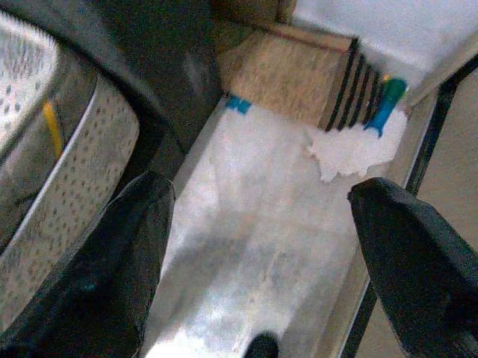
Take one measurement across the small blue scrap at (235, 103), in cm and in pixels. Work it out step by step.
Real span ≈ 5.8 cm
Opposite edges: (228, 100), (248, 109)
Apparent span = √((248 − 228)² + (109 − 100)²) = 22 px
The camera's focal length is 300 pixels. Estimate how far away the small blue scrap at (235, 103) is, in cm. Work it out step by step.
Distance from the camera = focal length × real span ÷ apparent span = 300 × 5.8 ÷ 22 = 79.1 cm
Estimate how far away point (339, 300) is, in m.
0.660
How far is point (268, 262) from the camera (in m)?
0.691
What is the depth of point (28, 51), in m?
0.362
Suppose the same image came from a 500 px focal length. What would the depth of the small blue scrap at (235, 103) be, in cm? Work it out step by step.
Distance from the camera = focal length × real span ÷ apparent span = 500 × 5.8 ÷ 22 = 131.8 cm
